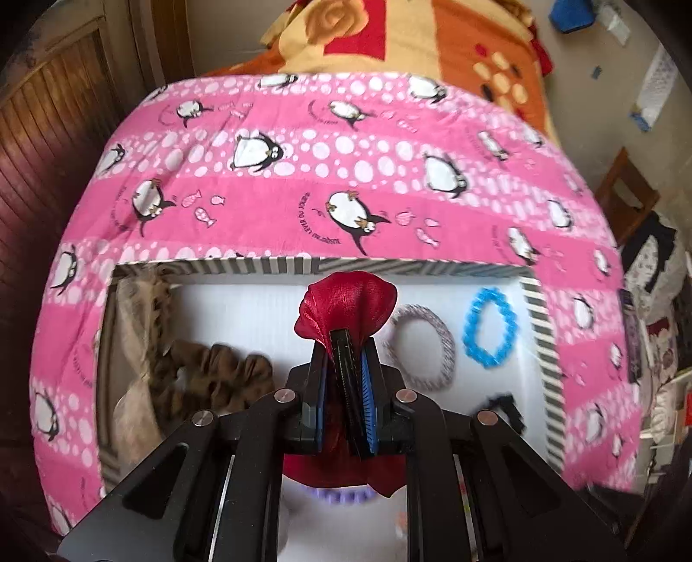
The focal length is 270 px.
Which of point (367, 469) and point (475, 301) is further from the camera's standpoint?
point (475, 301)

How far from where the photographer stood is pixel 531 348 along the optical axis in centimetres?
18.4

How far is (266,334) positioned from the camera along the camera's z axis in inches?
6.76

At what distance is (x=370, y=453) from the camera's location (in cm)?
8.8

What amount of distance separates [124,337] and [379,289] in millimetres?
152

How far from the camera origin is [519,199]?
0.26 metres

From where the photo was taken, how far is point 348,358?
99 mm

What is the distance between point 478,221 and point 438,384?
0.17 metres

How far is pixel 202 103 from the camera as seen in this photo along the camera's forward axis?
0.24 metres

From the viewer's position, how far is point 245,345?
0.17 m

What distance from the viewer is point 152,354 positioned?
0.12m

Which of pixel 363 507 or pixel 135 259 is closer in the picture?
pixel 363 507

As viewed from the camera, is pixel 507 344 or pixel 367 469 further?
pixel 507 344

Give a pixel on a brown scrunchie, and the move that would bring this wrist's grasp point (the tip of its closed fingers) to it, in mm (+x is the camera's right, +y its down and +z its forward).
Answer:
[216, 376], offset (-72, 19, 4)

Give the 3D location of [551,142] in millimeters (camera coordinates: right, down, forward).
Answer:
(372, -251, 316)

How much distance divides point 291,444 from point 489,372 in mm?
181

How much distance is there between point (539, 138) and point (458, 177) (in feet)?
0.78

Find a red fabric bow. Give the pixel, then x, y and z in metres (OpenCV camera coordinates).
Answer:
(347, 298), at (0.002, 0.006, 0.110)

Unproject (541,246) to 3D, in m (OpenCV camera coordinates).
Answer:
(0.236, -0.043, 0.250)
